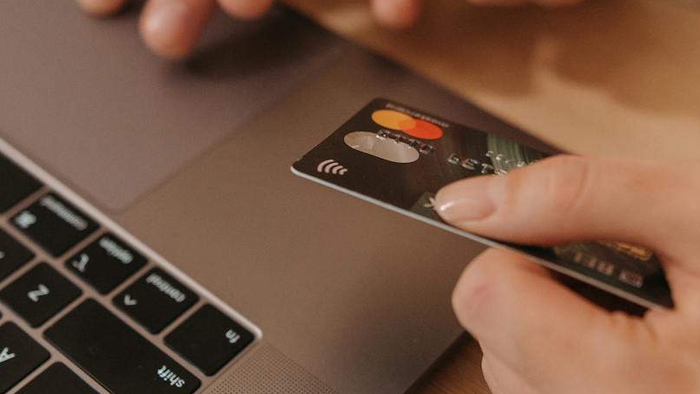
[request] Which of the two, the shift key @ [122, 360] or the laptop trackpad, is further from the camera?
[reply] The laptop trackpad.
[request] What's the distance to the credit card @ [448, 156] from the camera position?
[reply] Maybe 271 millimeters.
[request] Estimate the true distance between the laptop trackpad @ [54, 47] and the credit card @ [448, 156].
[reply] It comes to 166 millimeters.
